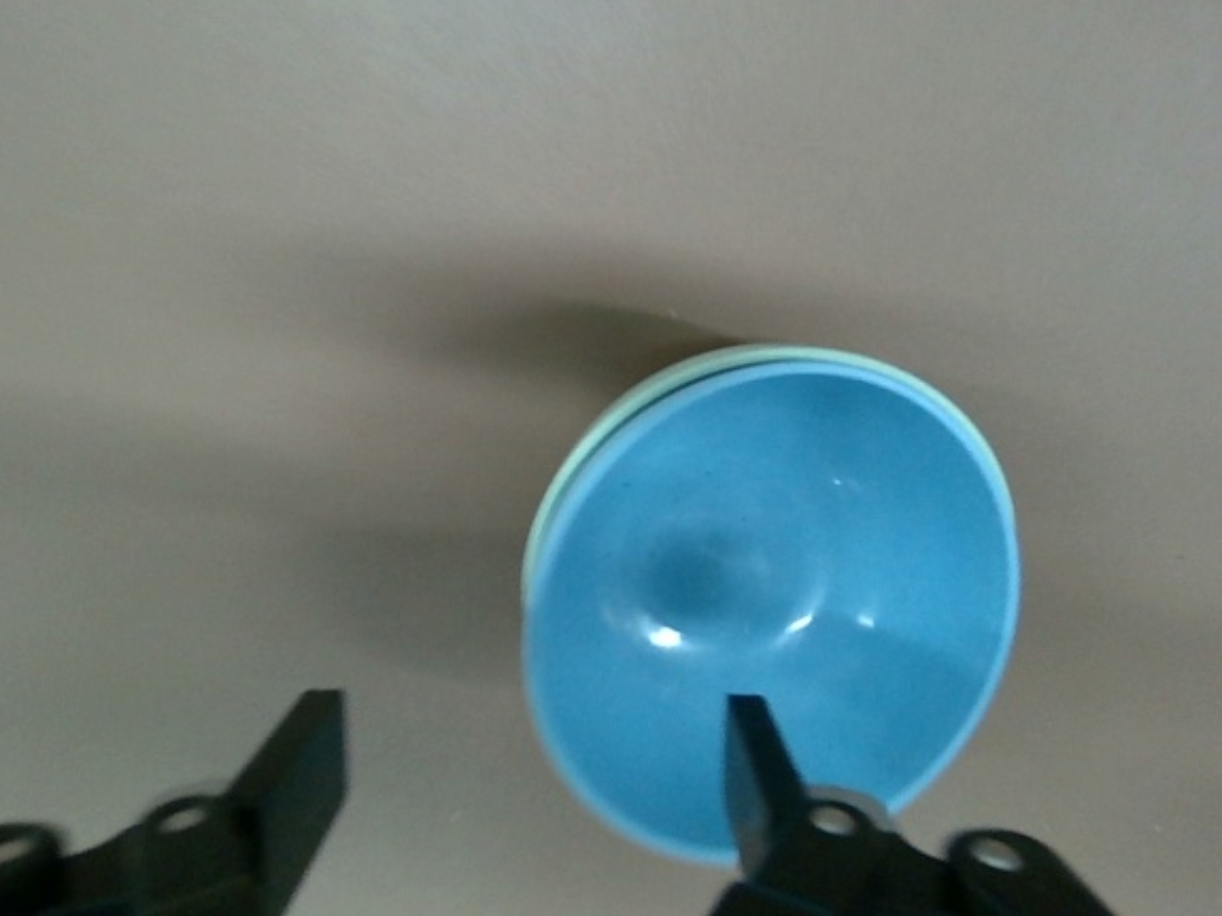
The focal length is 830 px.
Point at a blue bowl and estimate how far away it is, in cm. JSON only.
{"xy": [793, 577], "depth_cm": 26.6}
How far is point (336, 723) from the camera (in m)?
0.168
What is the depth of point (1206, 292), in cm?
25.4
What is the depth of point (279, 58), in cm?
22.0
